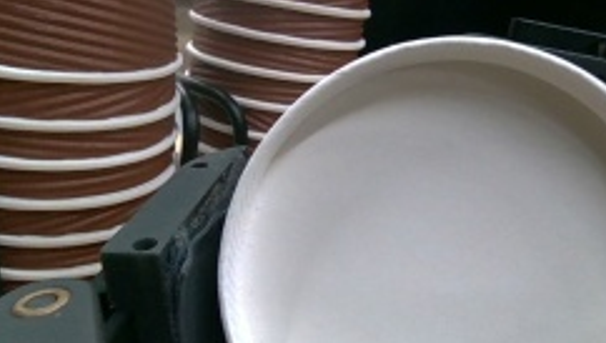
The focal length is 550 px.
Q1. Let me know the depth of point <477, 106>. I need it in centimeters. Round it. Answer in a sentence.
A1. The estimated depth of point <477, 106> from the camera is 9 cm.

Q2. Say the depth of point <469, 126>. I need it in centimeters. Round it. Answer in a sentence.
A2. The distance from the camera to point <469, 126> is 9 cm.

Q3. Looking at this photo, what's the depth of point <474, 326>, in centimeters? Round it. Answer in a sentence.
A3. Seen from the camera, point <474, 326> lies at a depth of 8 cm.

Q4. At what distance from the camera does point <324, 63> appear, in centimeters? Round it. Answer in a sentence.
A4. The distance between the lens and point <324, 63> is 26 cm.

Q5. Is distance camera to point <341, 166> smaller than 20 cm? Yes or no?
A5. yes

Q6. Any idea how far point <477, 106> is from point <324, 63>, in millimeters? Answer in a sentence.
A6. Point <477, 106> and point <324, 63> sit about 176 mm from each other.

